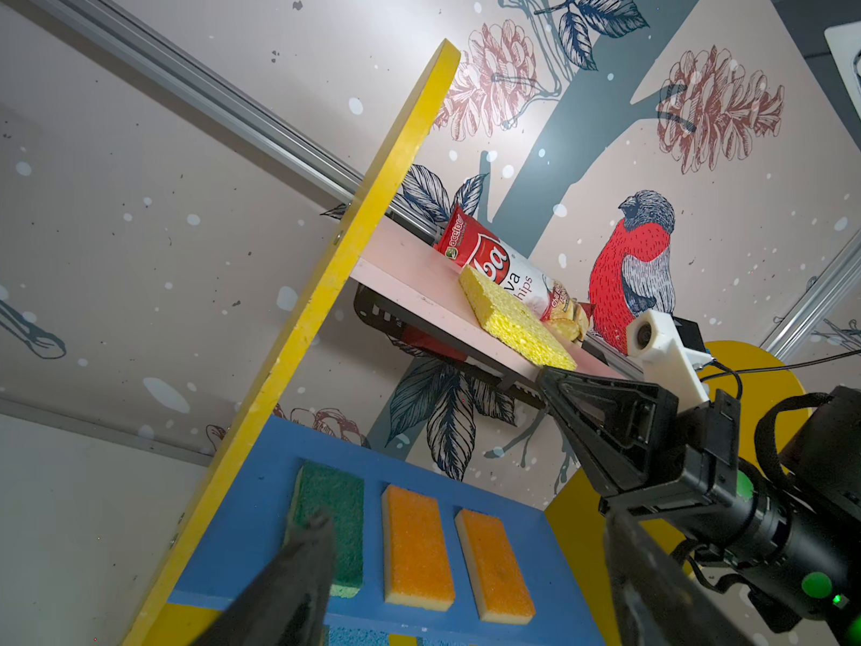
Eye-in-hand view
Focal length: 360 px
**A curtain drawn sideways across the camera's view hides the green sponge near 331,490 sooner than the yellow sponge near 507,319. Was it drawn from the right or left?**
Left.

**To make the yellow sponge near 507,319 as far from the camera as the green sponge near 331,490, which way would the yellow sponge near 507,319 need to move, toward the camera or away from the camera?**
Away from the camera.

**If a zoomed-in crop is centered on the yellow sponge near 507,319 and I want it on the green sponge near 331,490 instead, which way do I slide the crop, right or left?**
Left.

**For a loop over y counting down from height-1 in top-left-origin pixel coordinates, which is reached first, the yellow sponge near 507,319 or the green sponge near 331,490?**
The green sponge.

